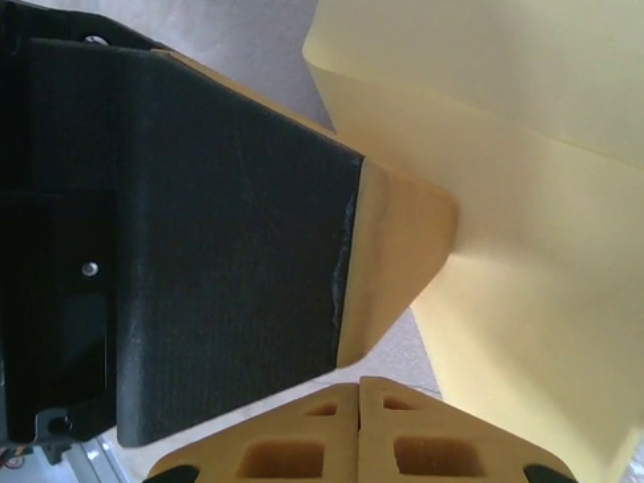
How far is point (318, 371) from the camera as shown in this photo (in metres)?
0.09

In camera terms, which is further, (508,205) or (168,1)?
(168,1)

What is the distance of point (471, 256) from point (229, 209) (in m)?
0.06

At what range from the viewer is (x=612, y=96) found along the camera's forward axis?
0.273 feet

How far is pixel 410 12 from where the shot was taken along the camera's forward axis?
0.11 meters

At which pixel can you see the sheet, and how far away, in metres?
(575, 125), 0.089 metres

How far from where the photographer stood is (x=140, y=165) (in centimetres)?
6.9

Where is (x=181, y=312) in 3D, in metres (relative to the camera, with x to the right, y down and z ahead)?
(-0.020, 0.010, 0.077)

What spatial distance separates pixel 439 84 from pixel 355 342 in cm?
5.7

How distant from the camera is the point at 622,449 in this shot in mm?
95

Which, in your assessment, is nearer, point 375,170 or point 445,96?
point 375,170

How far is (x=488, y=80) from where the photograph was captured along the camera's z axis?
0.10 m

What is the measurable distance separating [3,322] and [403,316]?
8.2 cm

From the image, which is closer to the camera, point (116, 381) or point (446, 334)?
point (116, 381)

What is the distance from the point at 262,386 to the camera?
0.08 metres

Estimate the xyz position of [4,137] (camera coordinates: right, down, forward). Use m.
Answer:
(-0.041, -0.014, 0.070)

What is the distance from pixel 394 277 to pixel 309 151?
2.9 cm

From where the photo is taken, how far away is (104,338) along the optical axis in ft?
0.28
